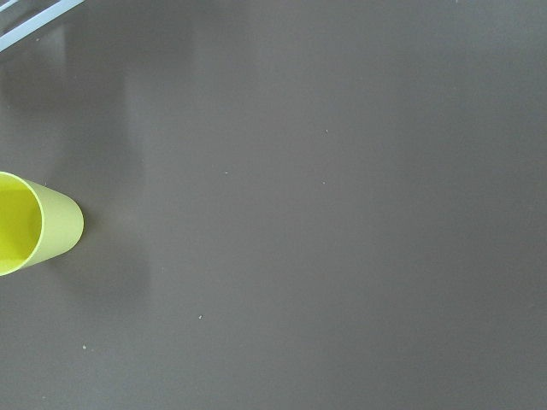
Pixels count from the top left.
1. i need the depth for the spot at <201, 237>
0.365 m.
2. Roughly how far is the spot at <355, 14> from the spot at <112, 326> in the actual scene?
0.367 m.
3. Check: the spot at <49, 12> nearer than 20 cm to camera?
No.
